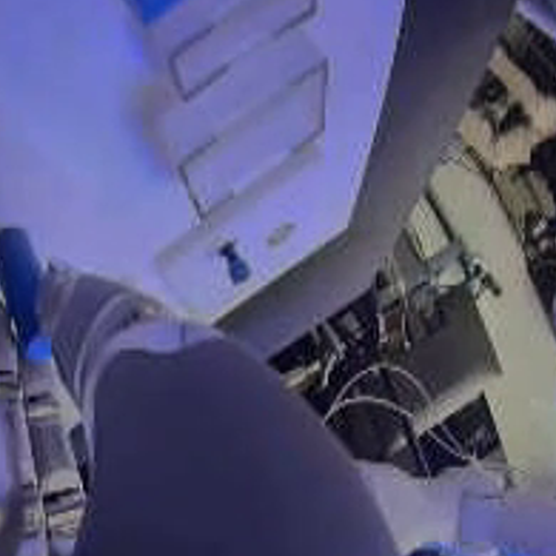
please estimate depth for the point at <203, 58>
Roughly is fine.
12 cm

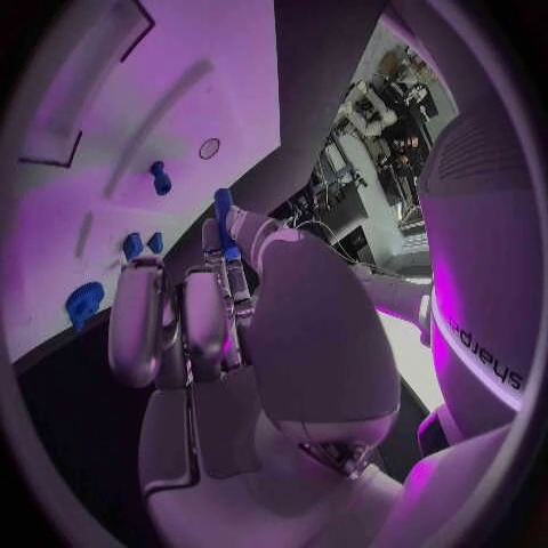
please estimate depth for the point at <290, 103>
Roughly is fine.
13 cm

